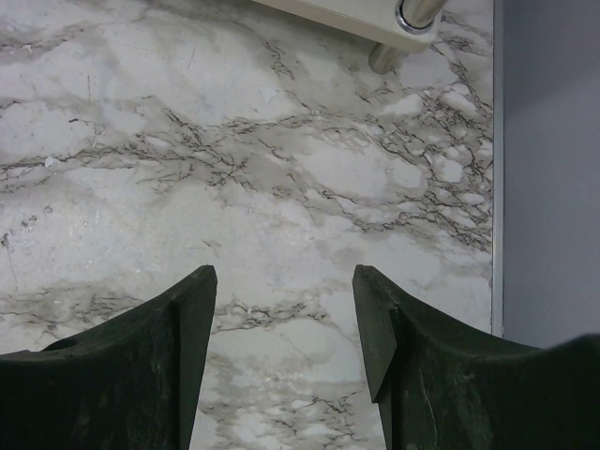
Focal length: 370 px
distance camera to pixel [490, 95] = 34.9 cm
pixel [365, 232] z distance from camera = 31.4 cm
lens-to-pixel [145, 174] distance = 28.8 cm
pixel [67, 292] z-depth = 27.1 cm
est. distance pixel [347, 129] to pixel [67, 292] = 25.7 cm
